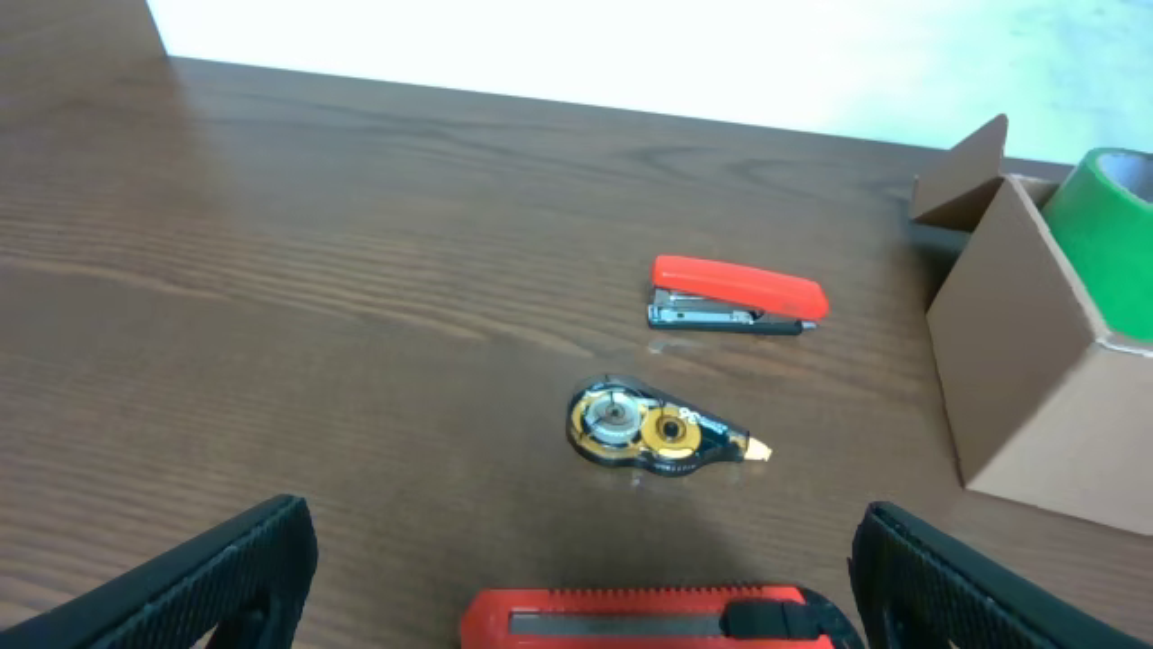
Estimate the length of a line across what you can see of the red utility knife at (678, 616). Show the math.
Physical size: about 14.4 cm
Opposite edges: (463, 616), (845, 616)
Size in the image = 845 - 463 = 382 px
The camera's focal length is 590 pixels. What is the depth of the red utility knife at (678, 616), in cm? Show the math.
Distance = focal length * physical size / size in the image = 590 * 14.4 / 382 = 22.2 cm
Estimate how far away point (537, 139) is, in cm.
52.6
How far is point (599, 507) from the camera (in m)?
0.259
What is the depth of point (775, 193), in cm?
47.7
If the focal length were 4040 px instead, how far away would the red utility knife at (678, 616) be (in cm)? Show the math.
Distance = focal length * physical size / size in the image = 4040 * 14.4 / 382 = 152.3 cm
